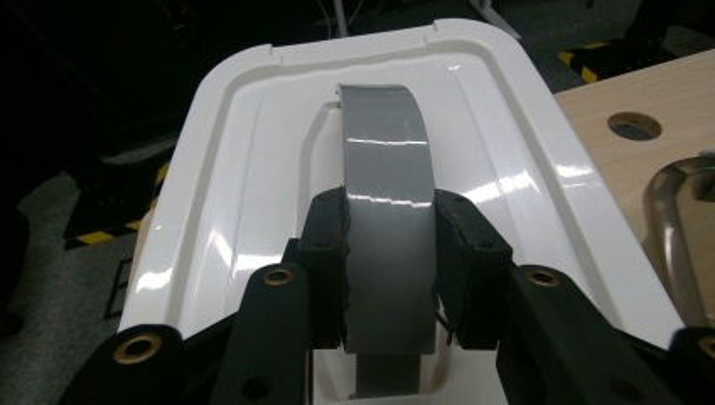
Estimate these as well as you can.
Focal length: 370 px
Looking at this photo, would you say pixel (282, 31) is nearer to the camera than pixel (152, 120)? True or false?
false
What distance is there between pixel (110, 257) and pixel (152, 120)?
approximately 0.66 m
For the log: distance between pixel (172, 58) and pixel (182, 39)?
approximately 0.11 m
Is pixel (671, 135) further back in the scene than pixel (182, 39)? True or false?
false
Compute the depth of pixel (110, 257) in camera coordinates.
approximately 1.18 m
Give me the direct distance from pixel (184, 34) to pixel (671, 135).
approximately 1.74 m
Is pixel (184, 34) out past 0.7 m from the camera? True or false?
true
Give the depth of pixel (172, 58) relative to the camera.
approximately 1.44 m
